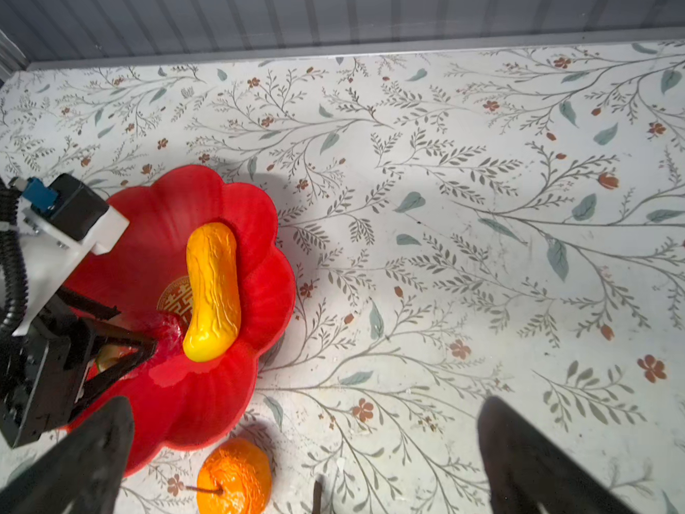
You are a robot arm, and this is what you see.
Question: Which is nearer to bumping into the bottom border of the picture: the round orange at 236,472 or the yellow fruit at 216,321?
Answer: the round orange

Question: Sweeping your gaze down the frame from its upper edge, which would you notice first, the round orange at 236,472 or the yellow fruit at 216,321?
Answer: the yellow fruit

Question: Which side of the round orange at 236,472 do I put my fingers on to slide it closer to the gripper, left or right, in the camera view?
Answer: left

